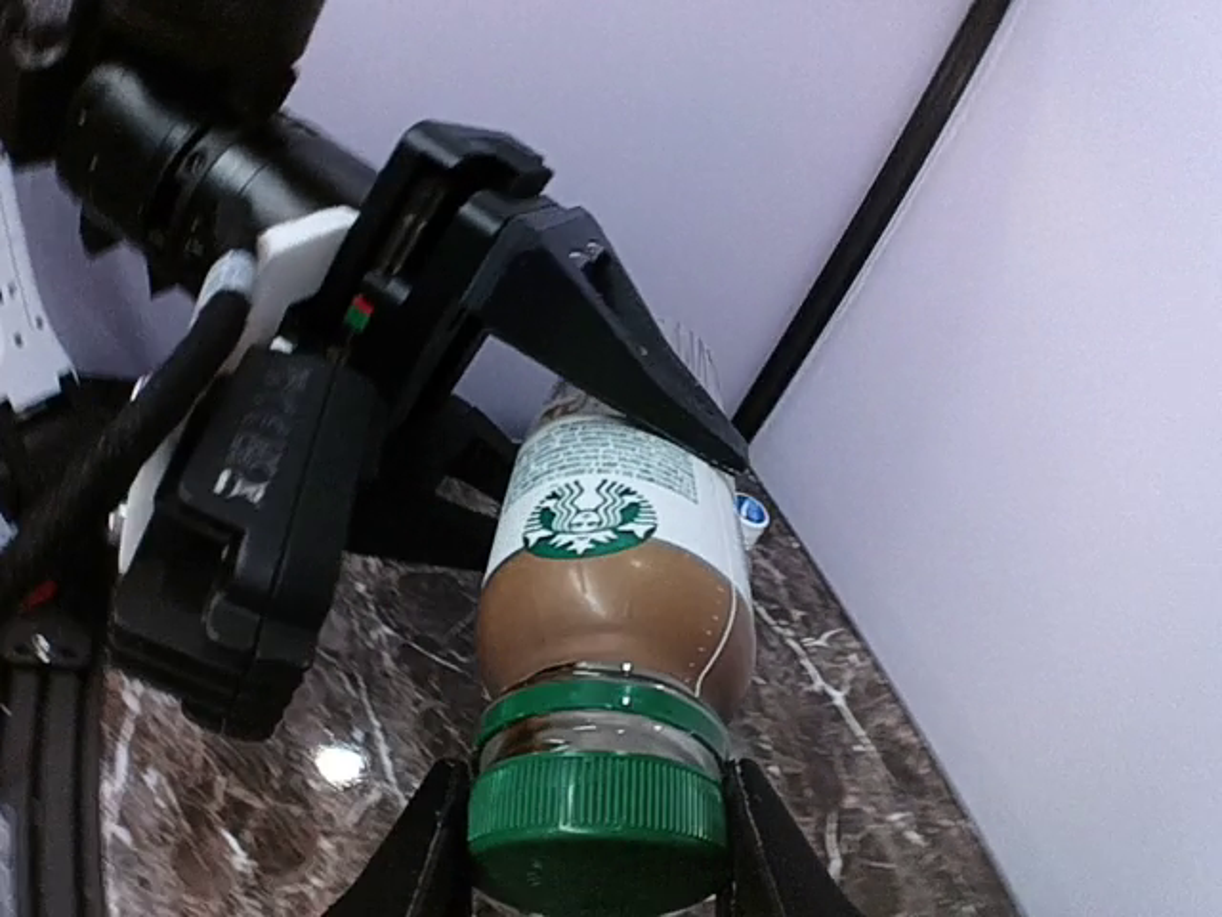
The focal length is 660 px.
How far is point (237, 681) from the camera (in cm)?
6.4
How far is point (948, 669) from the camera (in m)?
0.597
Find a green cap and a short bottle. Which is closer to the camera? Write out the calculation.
Green cap: at (587, 831), depth ≈ 7.0 cm
Short bottle: at (617, 621), depth ≈ 9.9 cm
Depths: 7.0 < 9.9
Answer: green cap
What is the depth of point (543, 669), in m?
0.097
